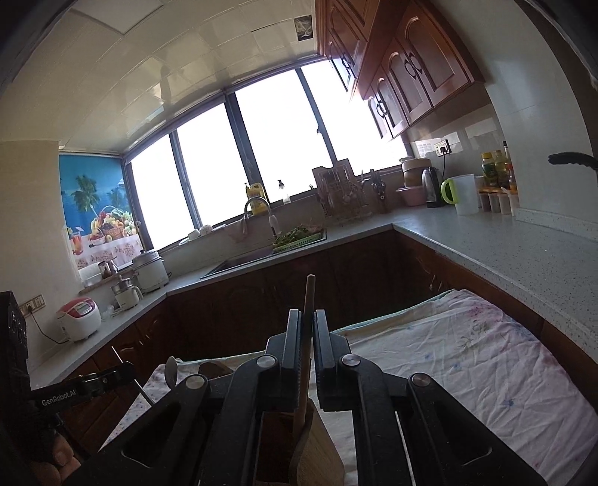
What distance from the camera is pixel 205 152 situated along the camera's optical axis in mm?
1794

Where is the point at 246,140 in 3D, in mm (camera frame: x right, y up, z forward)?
(-480, 986, 1730)

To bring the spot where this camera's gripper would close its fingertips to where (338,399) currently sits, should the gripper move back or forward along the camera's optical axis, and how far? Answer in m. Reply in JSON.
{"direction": "back", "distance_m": 0.065}

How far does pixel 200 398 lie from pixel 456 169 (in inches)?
58.99

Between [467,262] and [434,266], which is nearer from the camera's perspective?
[467,262]

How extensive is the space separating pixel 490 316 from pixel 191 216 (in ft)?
7.103

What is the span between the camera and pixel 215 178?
184.8 centimetres

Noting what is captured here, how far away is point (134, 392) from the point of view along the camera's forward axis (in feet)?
2.475

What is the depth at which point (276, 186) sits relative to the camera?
1.792 meters

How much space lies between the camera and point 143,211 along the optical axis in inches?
76.79

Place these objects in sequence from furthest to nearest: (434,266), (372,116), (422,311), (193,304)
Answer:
(372,116), (193,304), (434,266), (422,311)

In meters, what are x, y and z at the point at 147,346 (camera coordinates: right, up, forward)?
(-0.873, -0.502, 1.002)

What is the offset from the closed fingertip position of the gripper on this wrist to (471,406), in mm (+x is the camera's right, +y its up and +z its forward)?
(199, -143, 46)

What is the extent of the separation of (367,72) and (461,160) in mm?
747

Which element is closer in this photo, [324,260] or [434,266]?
[434,266]

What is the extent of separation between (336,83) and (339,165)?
2.704 feet

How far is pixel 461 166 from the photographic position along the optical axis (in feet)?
3.347

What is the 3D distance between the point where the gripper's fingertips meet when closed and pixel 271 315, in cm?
118.3

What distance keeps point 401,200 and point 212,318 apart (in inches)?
57.41

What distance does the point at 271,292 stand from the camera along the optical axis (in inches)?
48.19

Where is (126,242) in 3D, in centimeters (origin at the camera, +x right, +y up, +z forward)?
(-168.5, 13.2, 172.0)

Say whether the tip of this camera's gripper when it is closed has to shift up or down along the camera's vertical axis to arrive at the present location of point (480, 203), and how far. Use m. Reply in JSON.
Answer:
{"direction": "up", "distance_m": 0.259}

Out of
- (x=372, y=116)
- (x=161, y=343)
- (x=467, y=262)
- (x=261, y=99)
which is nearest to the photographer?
(x=467, y=262)

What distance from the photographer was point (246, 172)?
1789 mm

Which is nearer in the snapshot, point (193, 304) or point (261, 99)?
point (193, 304)

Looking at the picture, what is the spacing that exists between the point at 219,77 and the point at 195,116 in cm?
44.3

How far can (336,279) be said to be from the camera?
1.172 meters
